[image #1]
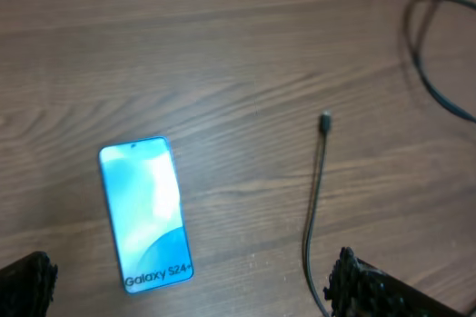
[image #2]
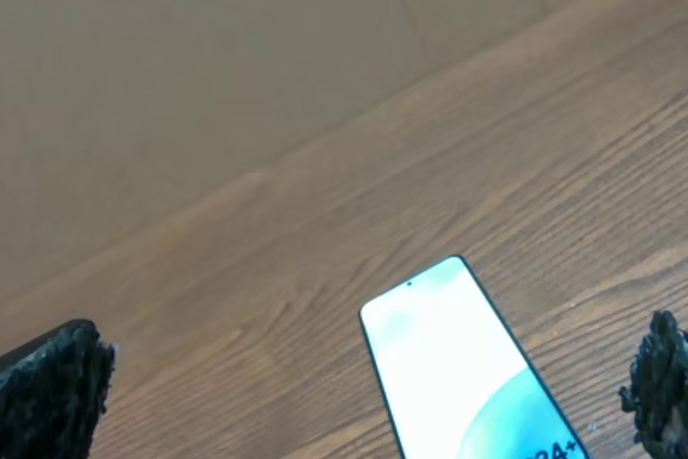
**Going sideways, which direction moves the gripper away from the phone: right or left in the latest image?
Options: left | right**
left

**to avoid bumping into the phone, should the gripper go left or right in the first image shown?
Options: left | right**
right

